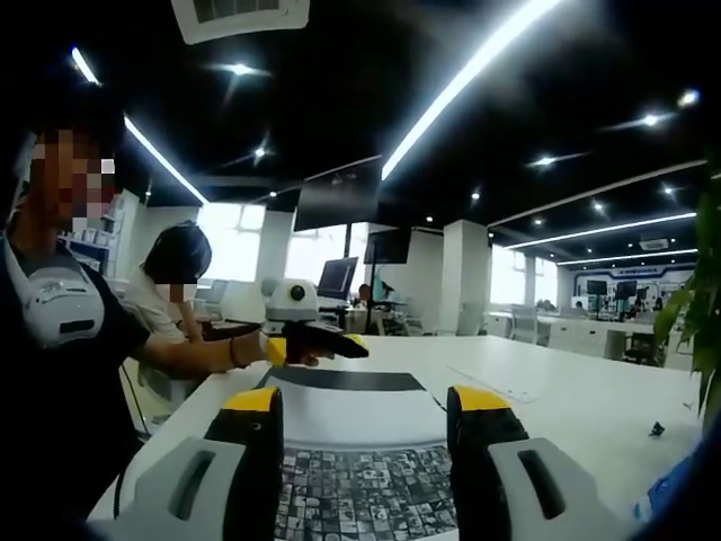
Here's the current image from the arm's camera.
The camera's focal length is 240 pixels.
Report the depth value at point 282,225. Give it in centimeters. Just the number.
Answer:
482
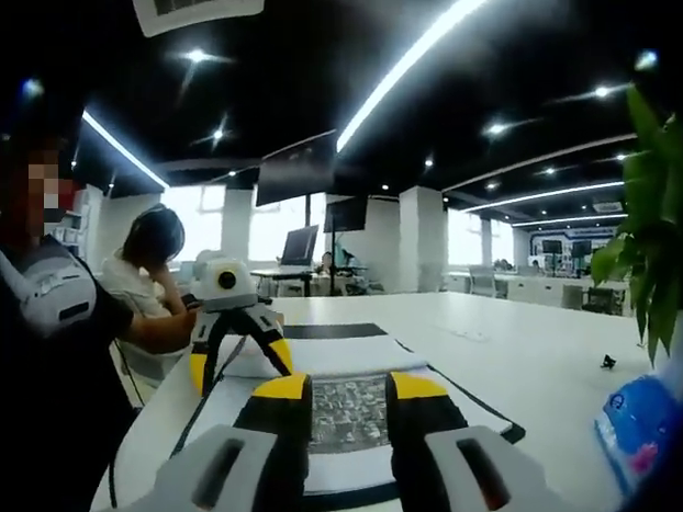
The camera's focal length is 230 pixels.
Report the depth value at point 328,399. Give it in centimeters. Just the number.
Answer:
23
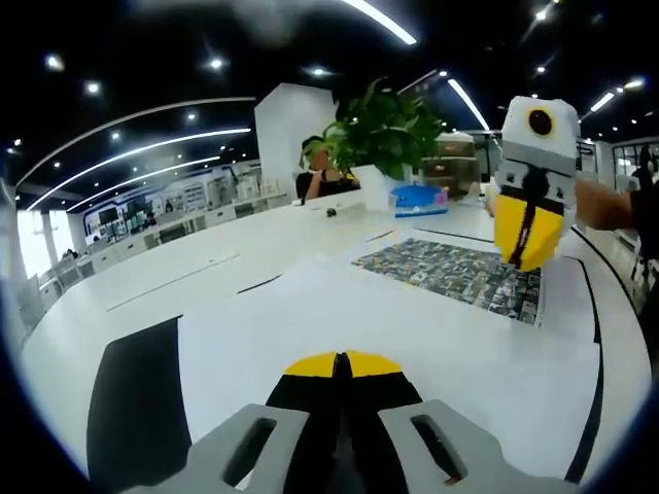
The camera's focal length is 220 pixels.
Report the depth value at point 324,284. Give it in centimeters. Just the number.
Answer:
22
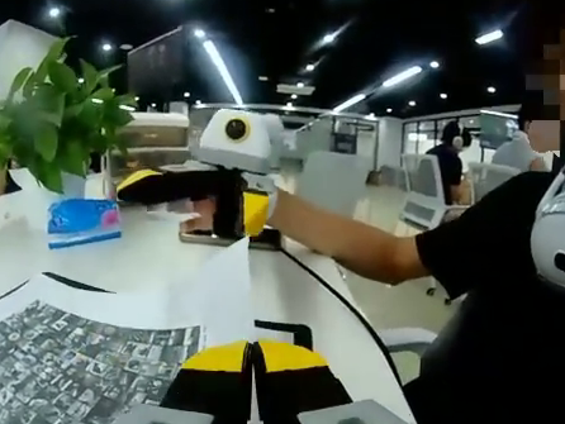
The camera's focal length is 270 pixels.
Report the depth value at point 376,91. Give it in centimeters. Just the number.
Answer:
498
